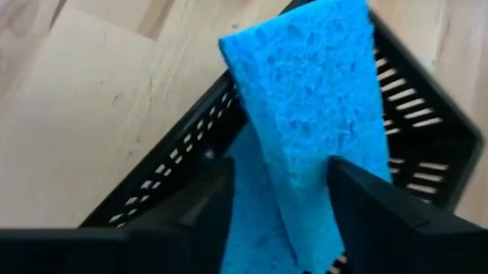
- Which side would I find the black basket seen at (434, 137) on relative to my fingers, left or right? Use a full sentence.
- To line up with the black basket, the gripper must shift right.
- Give the along-axis distance from the fingertip plane to the black basket. Use a full sentence.
- Only counting the approach direction, the black basket is forward of the fingertip plane by 2.3 cm.
- Along the gripper's own up/down axis, how far is the black basket from the gripper's pointing line? Use a full sentence.
- In the end effector's frame, the black basket's up/down displacement from the approach line is 0.3 cm up.
